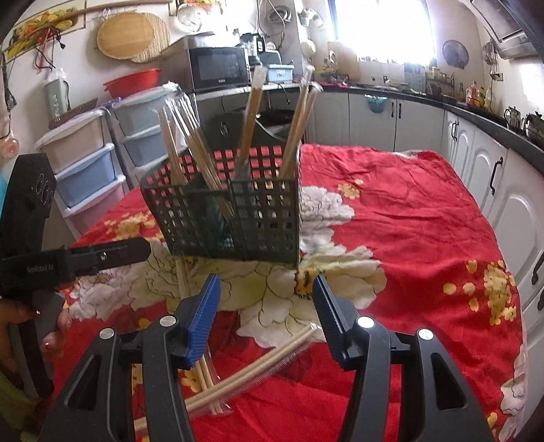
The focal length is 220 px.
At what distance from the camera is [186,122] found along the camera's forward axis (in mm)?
219

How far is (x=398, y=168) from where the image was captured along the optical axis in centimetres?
40.5

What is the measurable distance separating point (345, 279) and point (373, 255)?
52 mm

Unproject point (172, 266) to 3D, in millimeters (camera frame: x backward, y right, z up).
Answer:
(-248, -125, -57)

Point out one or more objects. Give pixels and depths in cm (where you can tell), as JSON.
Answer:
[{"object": "loose chopsticks", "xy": [254, 368], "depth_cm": 14.2}, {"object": "dark counter", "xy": [525, 145]}, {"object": "table", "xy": [427, 241], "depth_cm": 22.7}, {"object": "dark green lattice utensil basket", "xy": [233, 213], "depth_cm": 21.4}]

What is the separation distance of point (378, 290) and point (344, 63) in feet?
7.78

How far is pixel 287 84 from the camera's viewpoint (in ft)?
4.98

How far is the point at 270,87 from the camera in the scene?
1349 millimetres

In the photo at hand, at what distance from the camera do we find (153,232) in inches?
12.61

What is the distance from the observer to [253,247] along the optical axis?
23.8 centimetres

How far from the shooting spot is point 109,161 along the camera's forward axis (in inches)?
28.00

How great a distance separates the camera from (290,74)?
1.57 m

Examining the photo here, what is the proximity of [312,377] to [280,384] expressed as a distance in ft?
0.09

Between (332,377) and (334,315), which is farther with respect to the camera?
(332,377)

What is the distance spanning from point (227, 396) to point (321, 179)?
1.221ft

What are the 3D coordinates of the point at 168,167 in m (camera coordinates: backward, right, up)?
(-0.256, -0.136, 0.071)

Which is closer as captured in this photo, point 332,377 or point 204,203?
point 332,377

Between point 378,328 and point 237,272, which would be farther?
point 237,272
